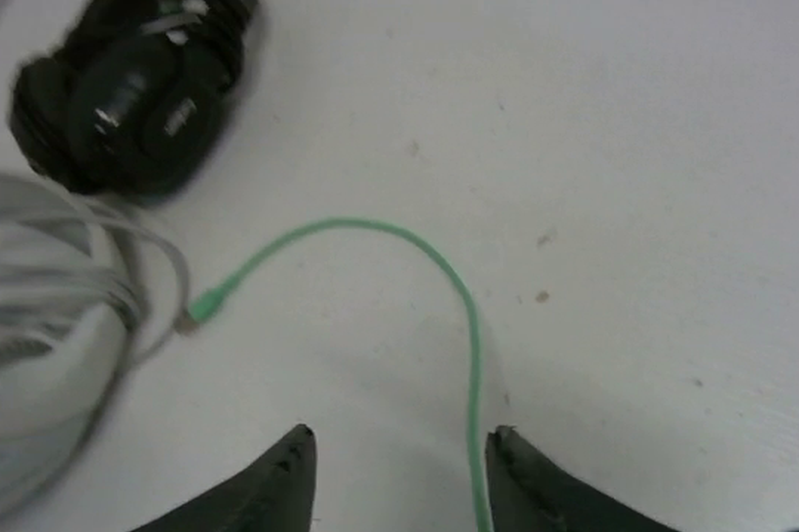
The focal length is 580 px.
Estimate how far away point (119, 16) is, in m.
0.403
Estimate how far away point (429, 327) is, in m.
0.265
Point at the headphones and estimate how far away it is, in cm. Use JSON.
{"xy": [116, 111], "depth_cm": 30.1}
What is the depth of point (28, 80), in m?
0.323
